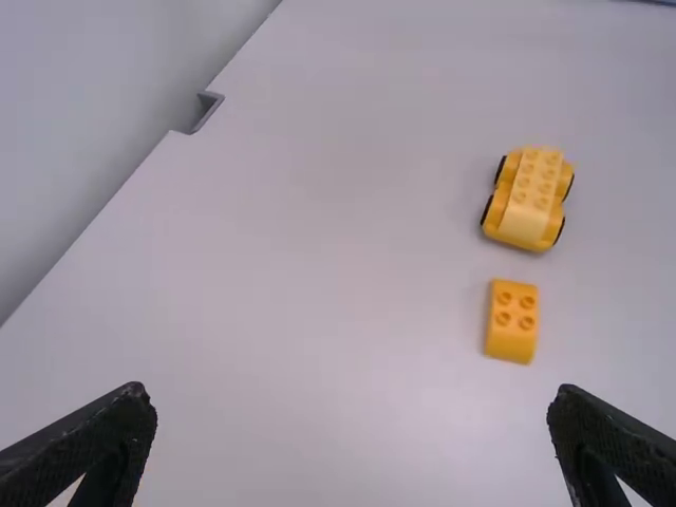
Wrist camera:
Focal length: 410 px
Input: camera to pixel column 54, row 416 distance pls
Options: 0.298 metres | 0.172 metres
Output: 0.298 metres
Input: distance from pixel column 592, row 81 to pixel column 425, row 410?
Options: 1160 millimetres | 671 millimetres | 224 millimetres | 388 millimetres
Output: 388 millimetres
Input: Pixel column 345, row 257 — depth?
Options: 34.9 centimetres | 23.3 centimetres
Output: 34.9 centimetres
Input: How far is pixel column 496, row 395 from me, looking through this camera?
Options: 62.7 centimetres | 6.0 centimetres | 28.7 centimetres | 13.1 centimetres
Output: 28.7 centimetres
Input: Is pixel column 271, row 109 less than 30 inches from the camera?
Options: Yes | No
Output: Yes
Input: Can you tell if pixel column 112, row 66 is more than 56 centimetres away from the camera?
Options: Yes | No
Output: No
